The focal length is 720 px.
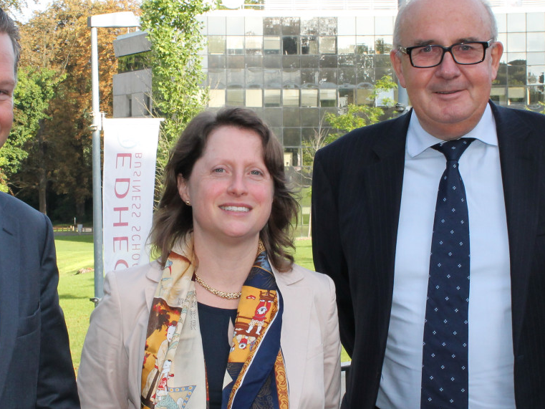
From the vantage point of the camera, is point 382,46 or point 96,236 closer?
point 96,236

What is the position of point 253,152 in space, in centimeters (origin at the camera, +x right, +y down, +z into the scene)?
(-7, -19, 262)

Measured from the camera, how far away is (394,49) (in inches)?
118

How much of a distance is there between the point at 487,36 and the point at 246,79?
40.1 m

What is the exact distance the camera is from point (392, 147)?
9.62ft

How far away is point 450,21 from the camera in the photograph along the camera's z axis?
9.32 ft

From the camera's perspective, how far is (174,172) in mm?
2768

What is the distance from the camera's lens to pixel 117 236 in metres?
8.99

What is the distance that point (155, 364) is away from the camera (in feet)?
7.91

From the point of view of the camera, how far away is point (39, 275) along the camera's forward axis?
2089 mm

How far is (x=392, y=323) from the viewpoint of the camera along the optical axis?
272 centimetres

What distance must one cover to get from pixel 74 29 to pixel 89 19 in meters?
41.0

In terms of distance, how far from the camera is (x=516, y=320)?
256 cm

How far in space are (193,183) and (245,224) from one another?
0.27 metres

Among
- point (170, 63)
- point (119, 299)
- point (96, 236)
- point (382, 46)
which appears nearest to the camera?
point (119, 299)

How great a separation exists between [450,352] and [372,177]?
2.40 ft

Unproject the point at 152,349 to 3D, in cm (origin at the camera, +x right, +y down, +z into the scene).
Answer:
(-41, 50, 244)

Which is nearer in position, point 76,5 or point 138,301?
point 138,301

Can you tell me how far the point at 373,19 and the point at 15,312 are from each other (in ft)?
140

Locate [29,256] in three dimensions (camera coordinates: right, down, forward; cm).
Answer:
(-71, 15, 205)

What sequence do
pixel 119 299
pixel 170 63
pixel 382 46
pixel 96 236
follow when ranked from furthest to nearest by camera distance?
pixel 382 46
pixel 170 63
pixel 96 236
pixel 119 299

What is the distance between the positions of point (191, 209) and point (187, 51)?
115ft

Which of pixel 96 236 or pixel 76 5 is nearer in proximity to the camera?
pixel 96 236
